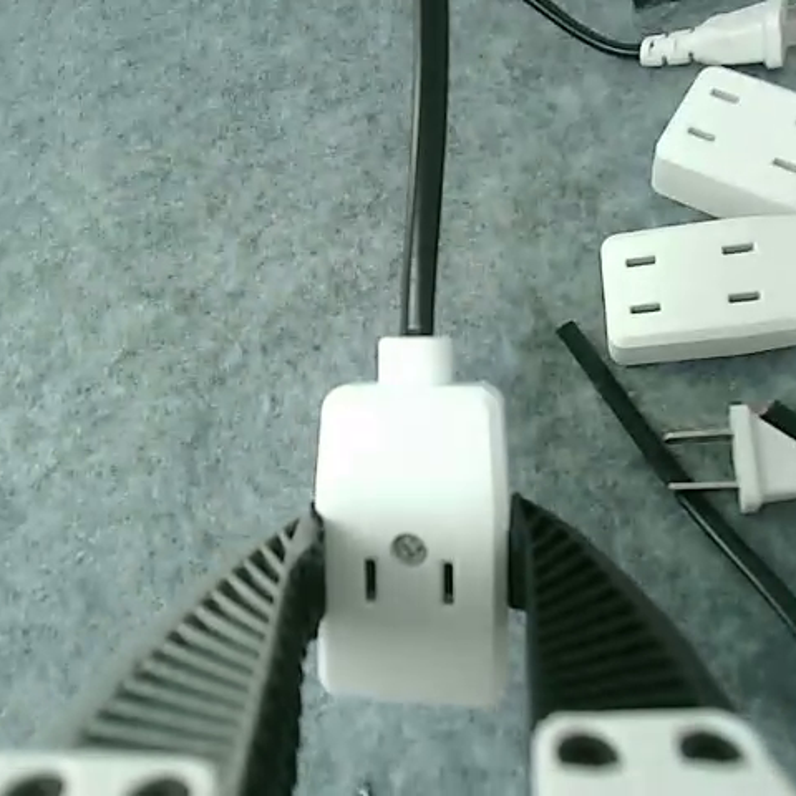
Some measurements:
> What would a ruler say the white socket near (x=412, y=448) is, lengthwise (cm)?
About 6.0 centimeters.
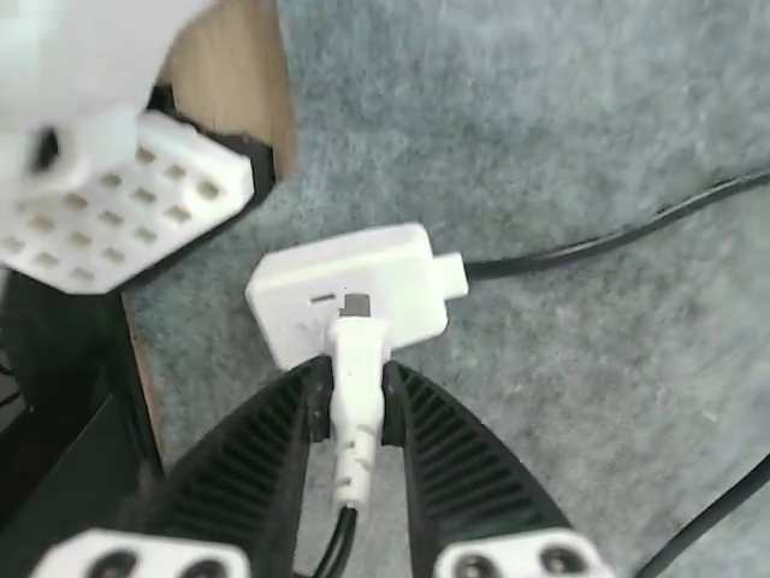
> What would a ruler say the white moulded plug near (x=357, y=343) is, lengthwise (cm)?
About 4.3 centimeters.
